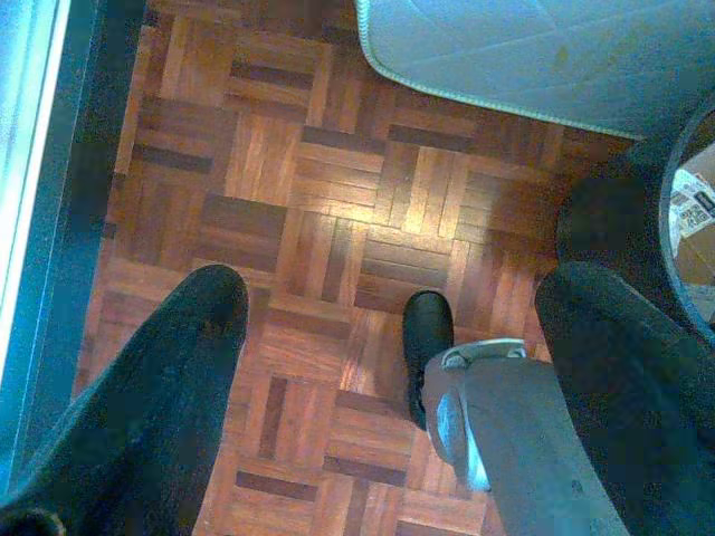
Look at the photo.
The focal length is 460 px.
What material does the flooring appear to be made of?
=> Wood
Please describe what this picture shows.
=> The picture shows a downward view between two dark gripper fingers of a patterned floor, with a dark shoe, a pale quilted item and a dark round container nearby.
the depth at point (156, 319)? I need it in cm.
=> 7.5
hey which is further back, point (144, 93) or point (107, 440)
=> point (144, 93)
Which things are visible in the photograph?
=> Gripper fingers, parquet floor, dark shoe, grey trouser leg or similar covering, pale quilted item, dark round container
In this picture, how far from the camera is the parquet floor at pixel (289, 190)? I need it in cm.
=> 64.3
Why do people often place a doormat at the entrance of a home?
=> It allows people to wipe dirt and moisture from their shoes before they enter.
